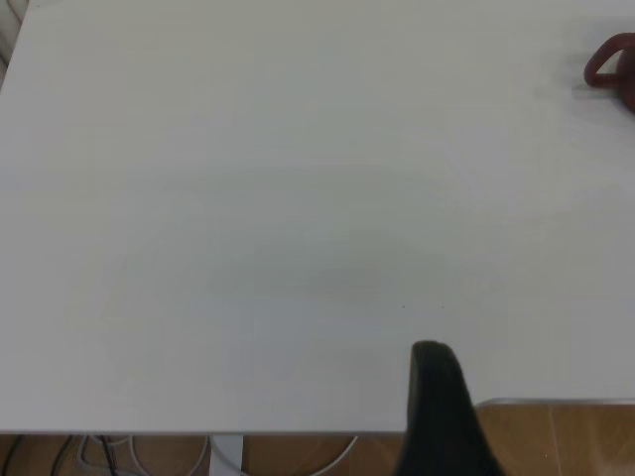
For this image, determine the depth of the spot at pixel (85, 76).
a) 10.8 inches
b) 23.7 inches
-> b) 23.7 inches
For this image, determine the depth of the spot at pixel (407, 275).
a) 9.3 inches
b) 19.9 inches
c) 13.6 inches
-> b) 19.9 inches
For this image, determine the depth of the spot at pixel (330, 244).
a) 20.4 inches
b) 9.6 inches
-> a) 20.4 inches
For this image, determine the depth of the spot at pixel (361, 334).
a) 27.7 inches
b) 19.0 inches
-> b) 19.0 inches
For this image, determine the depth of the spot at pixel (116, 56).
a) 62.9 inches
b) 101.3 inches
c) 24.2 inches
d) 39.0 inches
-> c) 24.2 inches
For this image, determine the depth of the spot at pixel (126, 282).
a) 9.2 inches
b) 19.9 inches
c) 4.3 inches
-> b) 19.9 inches
